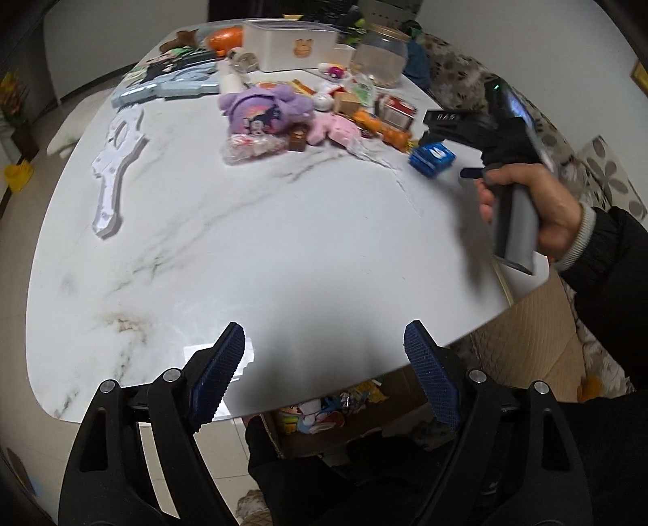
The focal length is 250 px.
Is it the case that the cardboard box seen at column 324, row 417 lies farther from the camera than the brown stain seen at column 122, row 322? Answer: Yes
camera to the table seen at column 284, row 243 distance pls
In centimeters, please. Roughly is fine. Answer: Depth: 22 cm.
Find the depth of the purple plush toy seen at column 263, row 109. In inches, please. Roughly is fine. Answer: Somewhere near 9 in.
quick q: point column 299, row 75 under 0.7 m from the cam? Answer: Yes
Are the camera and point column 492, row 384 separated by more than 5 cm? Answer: Yes
